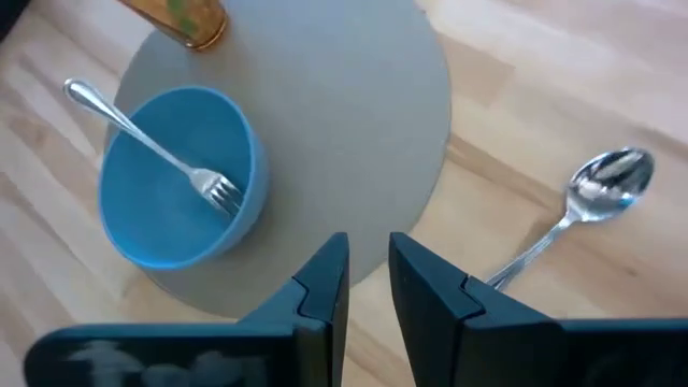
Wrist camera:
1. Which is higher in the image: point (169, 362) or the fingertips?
the fingertips
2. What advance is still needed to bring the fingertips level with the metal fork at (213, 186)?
8.0 inches
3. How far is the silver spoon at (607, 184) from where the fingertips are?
8.7 inches
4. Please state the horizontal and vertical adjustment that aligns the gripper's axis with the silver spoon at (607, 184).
6.9 inches to the right / 0.9 inches down
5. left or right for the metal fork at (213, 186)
left
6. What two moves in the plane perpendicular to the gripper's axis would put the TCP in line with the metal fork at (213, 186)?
5.0 inches to the left / 2.0 inches down
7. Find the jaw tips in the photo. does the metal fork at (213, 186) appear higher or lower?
higher
